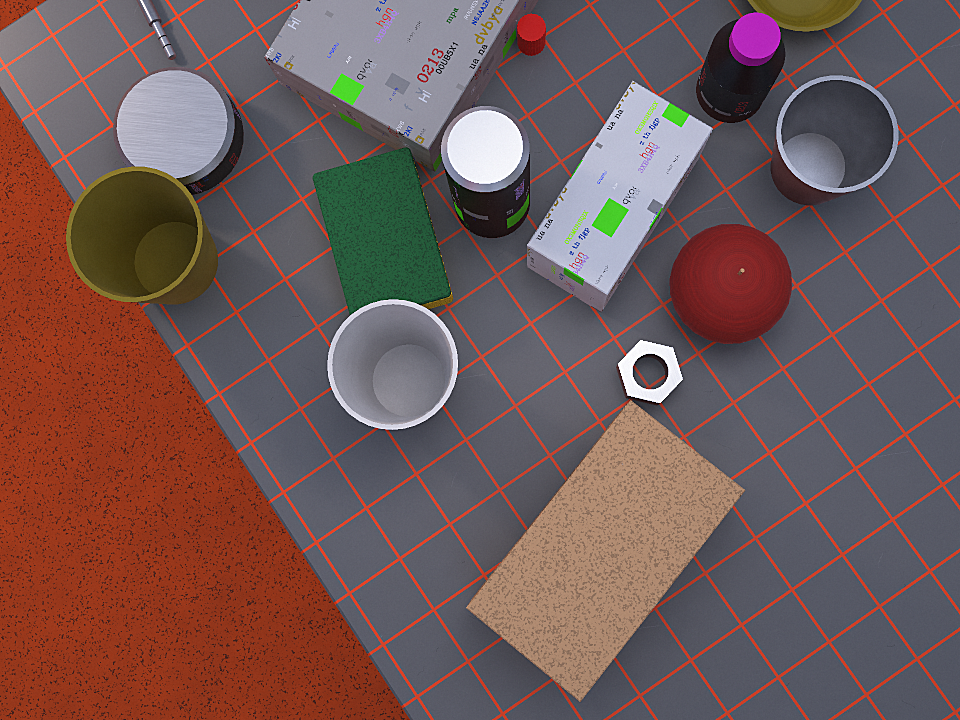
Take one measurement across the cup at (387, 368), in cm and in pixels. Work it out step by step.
Actual span ≈ 8.0 cm
Edges: (346, 410), (438, 318)
Apparent span = √((438 - 346)² + (410 - 318)²) = 130 px
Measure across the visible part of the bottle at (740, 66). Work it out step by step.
Actual span ≈ 4.6 cm
Edges: (709, 51), (773, 83)
Apparent span = √((773 - 709)² + (83 - 51)²) = 72 px
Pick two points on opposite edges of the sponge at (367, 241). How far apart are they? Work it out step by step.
Actual span ≈ 6.9 cm
Edges: (332, 251), (431, 224)
Apparent span = √((431 - 332)² + (251 - 224)²) = 103 px
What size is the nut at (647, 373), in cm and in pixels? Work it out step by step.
Actual span ≈ 4.6 cm
Edges: (625, 397), (672, 348)
Apparent span = √((672 - 625)² + (397 - 348)²) = 68 px
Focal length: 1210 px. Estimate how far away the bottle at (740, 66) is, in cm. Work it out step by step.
Distance = focal length × actual span / apparent span = 1210 × 4.6 / 72 = 77.3 cm
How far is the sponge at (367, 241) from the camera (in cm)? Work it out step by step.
Distance = focal length × actual span / apparent span = 1210 × 6.9 / 103 = 81.1 cm
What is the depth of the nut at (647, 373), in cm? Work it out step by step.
Distance = focal length × actual span / apparent span = 1210 × 4.6 / 68 = 81.9 cm
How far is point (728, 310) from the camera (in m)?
0.769
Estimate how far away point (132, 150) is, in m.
0.832
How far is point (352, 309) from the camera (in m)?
0.817
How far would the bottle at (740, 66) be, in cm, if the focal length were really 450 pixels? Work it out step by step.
Distance = focal length × actual span / apparent span = 450 × 4.6 / 72 = 28.8 cm
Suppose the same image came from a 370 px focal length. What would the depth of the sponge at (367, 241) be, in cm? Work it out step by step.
Distance = focal length × actual span / apparent span = 370 × 6.9 / 103 = 24.8 cm
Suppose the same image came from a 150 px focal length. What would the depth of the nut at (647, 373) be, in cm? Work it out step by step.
Distance = focal length × actual span / apparent span = 150 × 4.6 / 68 = 10.1 cm
